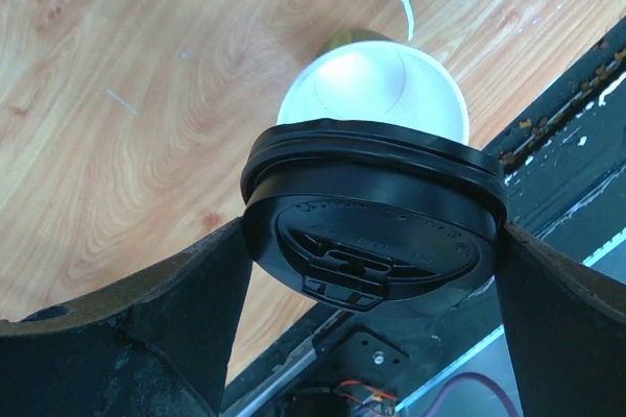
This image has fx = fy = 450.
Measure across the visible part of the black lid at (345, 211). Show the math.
Physical size ≈ 7.3 cm
Endpoints: (241, 187), (494, 246)
Apparent size = √((494 − 241)² + (246 − 187)²) = 260 px
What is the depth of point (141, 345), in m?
0.074
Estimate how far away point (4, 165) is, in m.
0.306
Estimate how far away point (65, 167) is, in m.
0.312
